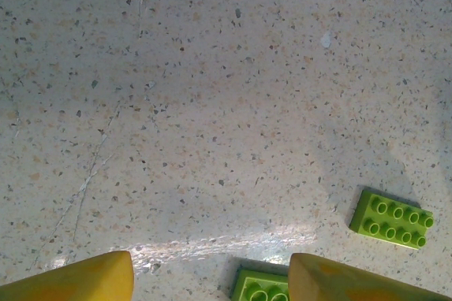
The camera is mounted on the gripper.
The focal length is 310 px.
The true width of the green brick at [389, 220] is 3.1 cm.
